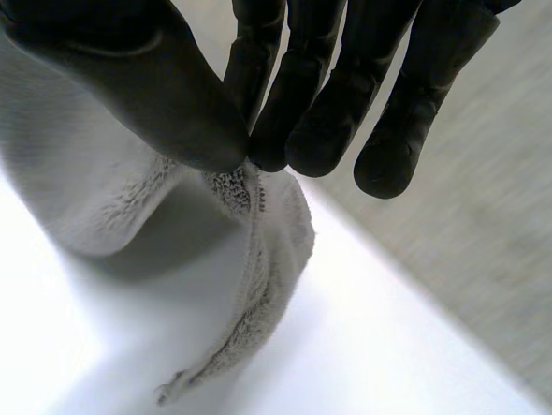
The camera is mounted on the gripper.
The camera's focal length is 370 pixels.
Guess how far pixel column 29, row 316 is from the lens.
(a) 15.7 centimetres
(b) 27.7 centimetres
(b)
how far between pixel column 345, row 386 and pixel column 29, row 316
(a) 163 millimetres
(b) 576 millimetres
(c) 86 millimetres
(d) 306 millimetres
(d)
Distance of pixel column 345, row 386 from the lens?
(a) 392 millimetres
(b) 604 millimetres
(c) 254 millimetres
(a)
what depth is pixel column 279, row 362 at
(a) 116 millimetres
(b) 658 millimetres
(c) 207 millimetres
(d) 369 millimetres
(d)
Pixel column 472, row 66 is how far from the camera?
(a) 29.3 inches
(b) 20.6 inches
(b)
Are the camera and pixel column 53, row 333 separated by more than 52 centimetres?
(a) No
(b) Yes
(a)
